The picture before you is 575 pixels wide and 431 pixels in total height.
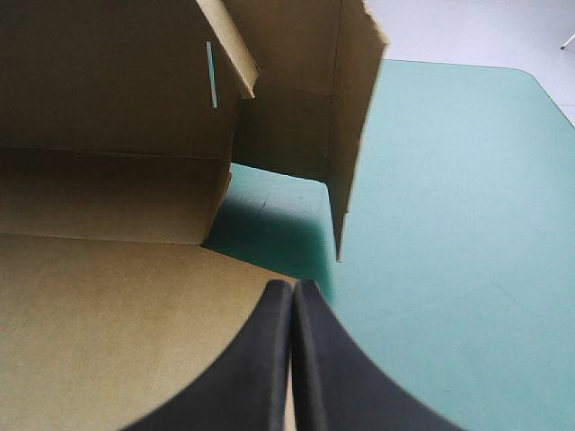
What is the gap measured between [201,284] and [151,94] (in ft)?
0.531

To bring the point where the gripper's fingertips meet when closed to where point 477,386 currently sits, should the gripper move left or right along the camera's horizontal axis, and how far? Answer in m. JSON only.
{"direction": "right", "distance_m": 0.122}

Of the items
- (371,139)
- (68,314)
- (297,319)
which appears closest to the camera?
(297,319)

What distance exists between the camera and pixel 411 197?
43.8cm

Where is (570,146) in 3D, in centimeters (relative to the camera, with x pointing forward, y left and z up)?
(53.2, -33.7, 5.7)

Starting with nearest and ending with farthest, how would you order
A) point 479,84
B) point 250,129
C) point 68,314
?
point 68,314, point 250,129, point 479,84

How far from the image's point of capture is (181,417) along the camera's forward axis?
0.061m

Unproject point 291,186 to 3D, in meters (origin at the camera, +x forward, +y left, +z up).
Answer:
(0.442, -0.005, 0.008)

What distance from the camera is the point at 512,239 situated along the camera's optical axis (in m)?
0.401

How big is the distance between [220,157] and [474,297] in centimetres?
25.6

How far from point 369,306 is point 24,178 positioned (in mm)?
334

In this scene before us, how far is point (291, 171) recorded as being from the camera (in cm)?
39.9

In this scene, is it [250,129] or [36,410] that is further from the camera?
[250,129]

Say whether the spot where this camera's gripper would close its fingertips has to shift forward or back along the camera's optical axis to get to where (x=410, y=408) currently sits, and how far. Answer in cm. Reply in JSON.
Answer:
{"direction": "back", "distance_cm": 5.7}

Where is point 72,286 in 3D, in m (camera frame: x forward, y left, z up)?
(0.330, 0.158, -0.068)

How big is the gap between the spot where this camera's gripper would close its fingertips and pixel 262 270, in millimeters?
233

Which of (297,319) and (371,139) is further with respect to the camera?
(371,139)

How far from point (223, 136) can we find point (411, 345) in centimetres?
23.7

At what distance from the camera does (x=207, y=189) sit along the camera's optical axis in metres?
0.423

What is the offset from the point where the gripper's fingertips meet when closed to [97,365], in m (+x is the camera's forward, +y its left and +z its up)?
(0.161, 0.121, -0.076)

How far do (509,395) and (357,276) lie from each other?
0.417 feet

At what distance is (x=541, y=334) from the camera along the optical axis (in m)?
0.323

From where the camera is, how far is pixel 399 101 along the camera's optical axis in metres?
0.601

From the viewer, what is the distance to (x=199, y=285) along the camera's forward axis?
0.338 meters

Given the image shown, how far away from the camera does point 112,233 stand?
373mm

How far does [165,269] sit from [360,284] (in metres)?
0.153

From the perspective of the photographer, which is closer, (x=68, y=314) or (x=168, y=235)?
(x=68, y=314)
